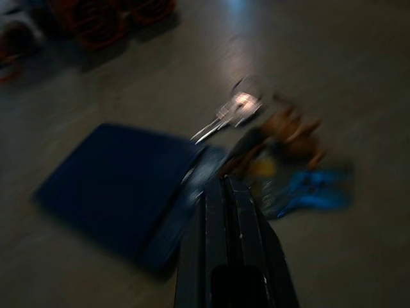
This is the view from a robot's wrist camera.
- closest between the spot at column 234, row 54 and the spot at column 33, row 17: The spot at column 234, row 54.
- farther object (the keys at column 241, row 107 | the spot at column 226, row 184): The keys at column 241, row 107.
- the spot at column 240, row 185 distance to camera: 4 in.
- the spot at column 117, row 19 depth from viewpoint: 14 in.
- the keys at column 241, row 107 distance from the spot at column 226, row 184: 4 in.
- depth reading for the spot at column 11, row 65: 15 in.
